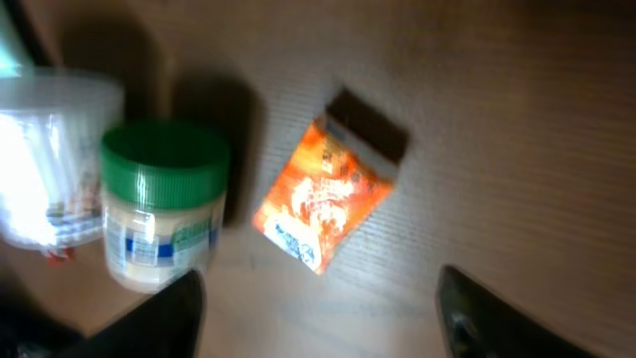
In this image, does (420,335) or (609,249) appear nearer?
(609,249)

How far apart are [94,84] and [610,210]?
29.0 centimetres

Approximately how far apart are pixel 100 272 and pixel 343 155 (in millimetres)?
290

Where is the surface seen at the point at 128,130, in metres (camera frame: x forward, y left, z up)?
(0.173, 0.100, 0.025)

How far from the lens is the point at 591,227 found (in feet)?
0.516

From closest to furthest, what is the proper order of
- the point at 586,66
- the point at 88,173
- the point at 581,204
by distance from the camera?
the point at 586,66, the point at 581,204, the point at 88,173

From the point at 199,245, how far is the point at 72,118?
91 mm

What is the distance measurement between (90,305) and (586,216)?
1.417 feet

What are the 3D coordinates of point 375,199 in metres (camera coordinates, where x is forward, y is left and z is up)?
(0.152, -0.028, -0.010)

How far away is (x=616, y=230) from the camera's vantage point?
6.08 inches

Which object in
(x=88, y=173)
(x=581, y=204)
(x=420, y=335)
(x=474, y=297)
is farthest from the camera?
(x=420, y=335)

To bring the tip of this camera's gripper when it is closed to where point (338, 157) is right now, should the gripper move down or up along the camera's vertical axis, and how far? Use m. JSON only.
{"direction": "up", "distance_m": 0.044}

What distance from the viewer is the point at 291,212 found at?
16.9cm

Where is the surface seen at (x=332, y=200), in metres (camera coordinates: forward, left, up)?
(0.158, -0.008, -0.011)

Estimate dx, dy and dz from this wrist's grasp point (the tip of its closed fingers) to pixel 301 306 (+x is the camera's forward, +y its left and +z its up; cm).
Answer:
(14.7, 1.0, -6.2)

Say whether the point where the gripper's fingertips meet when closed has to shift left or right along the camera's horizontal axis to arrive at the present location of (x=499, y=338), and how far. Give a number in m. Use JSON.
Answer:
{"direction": "right", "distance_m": 0.034}

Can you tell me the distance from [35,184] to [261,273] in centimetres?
14.7

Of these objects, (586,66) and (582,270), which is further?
(582,270)

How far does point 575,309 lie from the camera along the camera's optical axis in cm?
17.7

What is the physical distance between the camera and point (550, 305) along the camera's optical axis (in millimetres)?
180

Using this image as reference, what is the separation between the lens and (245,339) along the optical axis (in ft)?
0.918

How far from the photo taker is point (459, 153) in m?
0.163

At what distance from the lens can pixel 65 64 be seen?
0.217 metres

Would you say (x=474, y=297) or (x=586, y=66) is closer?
(x=474, y=297)

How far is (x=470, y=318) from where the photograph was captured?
0.070 meters

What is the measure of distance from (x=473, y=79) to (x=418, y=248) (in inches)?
3.86

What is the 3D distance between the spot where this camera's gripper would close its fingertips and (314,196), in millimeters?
71
